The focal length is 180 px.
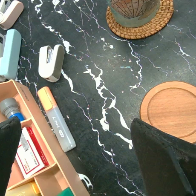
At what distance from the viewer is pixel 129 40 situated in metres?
0.309

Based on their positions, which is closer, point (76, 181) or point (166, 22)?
point (76, 181)

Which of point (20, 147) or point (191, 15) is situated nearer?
point (20, 147)

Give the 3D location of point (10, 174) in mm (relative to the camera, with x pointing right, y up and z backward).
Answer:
(-59, -52, -118)

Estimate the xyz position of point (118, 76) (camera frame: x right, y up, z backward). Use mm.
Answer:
(32, 34, -300)

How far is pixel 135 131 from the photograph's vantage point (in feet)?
0.469

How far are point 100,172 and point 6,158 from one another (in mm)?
188

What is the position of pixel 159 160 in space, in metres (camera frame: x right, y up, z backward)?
(0.033, -0.035, -0.105)

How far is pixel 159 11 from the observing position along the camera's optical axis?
30.2cm

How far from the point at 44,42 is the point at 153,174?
32.0 centimetres

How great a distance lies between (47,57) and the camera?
0.317 metres

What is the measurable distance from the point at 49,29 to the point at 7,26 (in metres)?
0.105

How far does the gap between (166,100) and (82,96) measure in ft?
0.420

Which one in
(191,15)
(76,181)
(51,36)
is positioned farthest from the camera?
(51,36)

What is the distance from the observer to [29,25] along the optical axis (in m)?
0.374

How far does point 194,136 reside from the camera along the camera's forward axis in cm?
25.0

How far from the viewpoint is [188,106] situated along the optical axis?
0.260m

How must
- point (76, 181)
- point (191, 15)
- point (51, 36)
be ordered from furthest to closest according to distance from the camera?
point (51, 36) > point (191, 15) > point (76, 181)

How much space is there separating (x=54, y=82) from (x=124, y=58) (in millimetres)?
129

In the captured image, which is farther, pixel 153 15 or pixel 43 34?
pixel 43 34

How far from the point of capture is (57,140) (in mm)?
296

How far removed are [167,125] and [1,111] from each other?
0.896 feet

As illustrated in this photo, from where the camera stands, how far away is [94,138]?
28.7 cm
